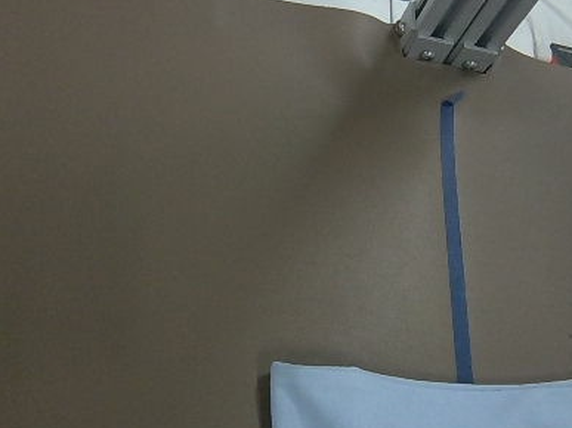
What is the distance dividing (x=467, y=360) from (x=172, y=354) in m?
0.16

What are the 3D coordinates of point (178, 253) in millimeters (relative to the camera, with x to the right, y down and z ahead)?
(-57, 21, 369)

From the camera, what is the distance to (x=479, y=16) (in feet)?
1.42

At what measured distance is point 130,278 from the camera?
357mm

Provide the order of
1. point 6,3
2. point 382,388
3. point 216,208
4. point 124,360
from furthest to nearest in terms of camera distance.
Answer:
point 6,3 > point 216,208 > point 382,388 > point 124,360

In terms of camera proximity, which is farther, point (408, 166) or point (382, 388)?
point (408, 166)

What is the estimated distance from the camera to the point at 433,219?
41.8 cm

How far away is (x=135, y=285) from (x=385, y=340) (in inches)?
5.37

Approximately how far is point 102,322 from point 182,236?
0.06 metres

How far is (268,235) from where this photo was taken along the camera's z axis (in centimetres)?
38.6

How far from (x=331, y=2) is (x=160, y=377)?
1.347 feet

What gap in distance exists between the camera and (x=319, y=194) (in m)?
0.41

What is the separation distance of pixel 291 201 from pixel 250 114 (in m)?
0.06

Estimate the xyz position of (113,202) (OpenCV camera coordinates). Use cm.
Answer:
(-9.2, -0.6, 37.3)

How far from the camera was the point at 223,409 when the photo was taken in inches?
13.33

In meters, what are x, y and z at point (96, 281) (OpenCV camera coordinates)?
(-0.095, 0.034, 0.352)

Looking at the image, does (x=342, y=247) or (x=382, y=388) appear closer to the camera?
(x=382, y=388)

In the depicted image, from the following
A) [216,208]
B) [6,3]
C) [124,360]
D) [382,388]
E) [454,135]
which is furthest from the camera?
[454,135]

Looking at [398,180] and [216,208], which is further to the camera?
[398,180]

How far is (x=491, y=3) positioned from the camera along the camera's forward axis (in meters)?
0.42

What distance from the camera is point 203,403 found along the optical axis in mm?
338

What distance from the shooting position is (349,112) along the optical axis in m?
0.44

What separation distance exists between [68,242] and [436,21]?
0.865 feet
